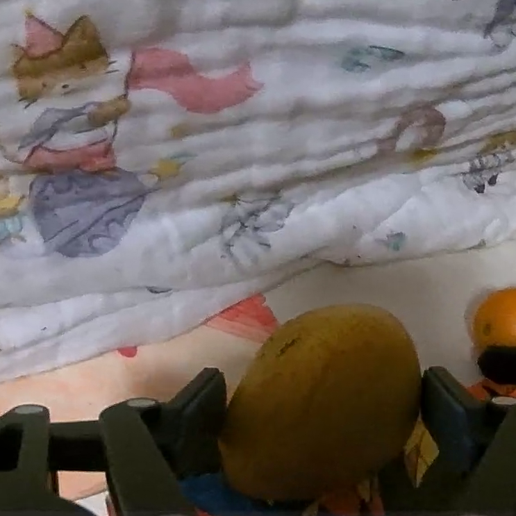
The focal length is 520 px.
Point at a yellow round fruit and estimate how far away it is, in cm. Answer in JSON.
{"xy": [323, 407], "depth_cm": 12.6}
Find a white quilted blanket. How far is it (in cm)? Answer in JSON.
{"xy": [111, 52], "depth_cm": 11.7}
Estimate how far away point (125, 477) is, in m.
0.073
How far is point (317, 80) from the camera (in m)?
0.161
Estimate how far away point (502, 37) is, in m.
0.189
